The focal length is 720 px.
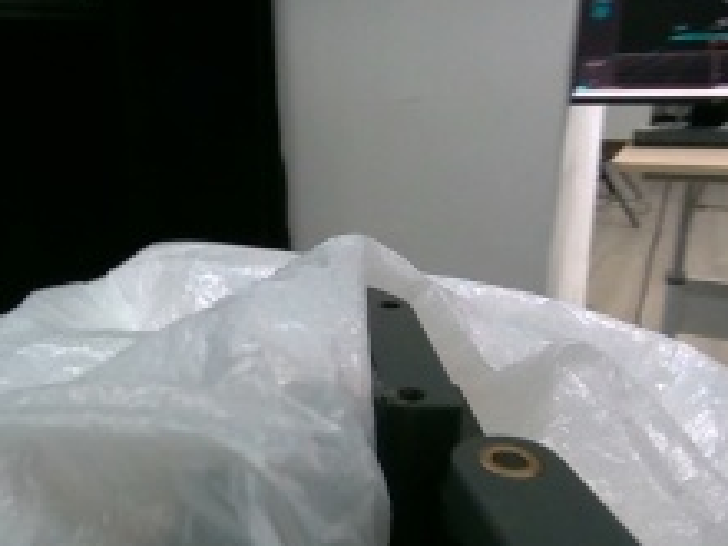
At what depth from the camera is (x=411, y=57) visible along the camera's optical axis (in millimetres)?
1797

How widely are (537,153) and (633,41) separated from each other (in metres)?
0.308

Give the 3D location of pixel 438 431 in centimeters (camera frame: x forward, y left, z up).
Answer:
(7.9, -0.8, -1.7)

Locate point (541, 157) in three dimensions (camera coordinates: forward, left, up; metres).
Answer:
(1.775, -0.409, 0.271)

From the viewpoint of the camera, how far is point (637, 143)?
5.379ft

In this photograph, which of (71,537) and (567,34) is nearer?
(71,537)

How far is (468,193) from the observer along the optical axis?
184.8cm

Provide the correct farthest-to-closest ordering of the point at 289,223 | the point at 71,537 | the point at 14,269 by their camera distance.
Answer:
1. the point at 289,223
2. the point at 14,269
3. the point at 71,537

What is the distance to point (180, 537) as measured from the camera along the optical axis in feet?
0.209

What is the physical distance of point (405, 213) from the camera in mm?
1911

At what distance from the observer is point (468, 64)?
69.42 inches

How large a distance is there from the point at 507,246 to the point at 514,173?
18.1 cm

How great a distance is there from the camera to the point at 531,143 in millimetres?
1774

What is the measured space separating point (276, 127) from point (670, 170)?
0.824m

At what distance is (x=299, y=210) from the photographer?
2003mm

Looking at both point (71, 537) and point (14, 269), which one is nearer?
point (71, 537)

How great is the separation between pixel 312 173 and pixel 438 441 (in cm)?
190.9

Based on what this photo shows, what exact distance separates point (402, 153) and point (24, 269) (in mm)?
958

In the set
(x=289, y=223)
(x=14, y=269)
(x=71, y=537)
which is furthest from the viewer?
(x=289, y=223)

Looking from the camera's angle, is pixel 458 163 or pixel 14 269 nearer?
pixel 14 269

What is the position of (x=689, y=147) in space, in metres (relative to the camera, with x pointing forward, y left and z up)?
(1.602, -0.669, 0.259)

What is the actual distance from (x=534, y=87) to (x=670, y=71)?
0.286 metres

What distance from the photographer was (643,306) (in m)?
2.649
